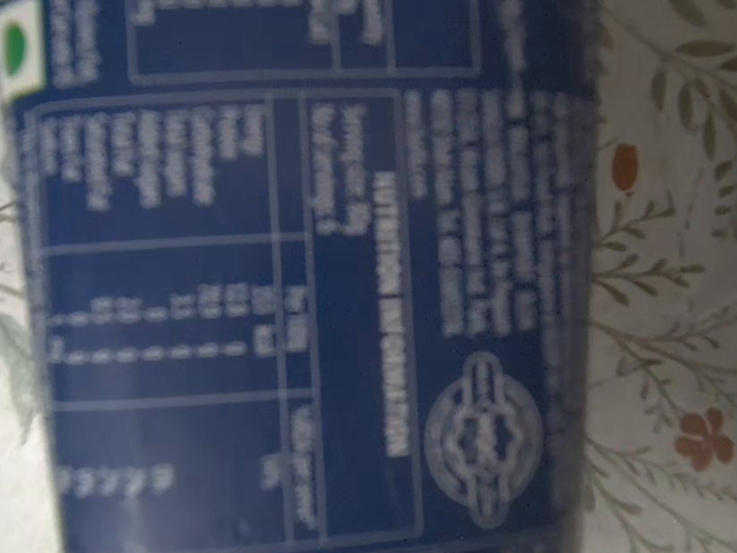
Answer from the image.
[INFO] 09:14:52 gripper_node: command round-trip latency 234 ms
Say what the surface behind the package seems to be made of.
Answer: It looks like printed fabric or a plastic-coated tablecloth.
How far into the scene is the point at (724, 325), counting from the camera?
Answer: approx. 14.0 cm
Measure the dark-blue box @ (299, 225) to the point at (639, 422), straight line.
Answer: approx. 11.5 cm
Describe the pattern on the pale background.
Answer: It has a botanical print of leafy sprigs and small orange-red flowers.
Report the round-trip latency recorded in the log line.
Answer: The recorded round-trip latency is 234 ms.
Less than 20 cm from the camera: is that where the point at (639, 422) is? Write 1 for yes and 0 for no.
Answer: 1
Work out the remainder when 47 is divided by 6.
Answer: 5
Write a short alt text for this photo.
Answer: Blurry close-up of a blue package's nutrition label
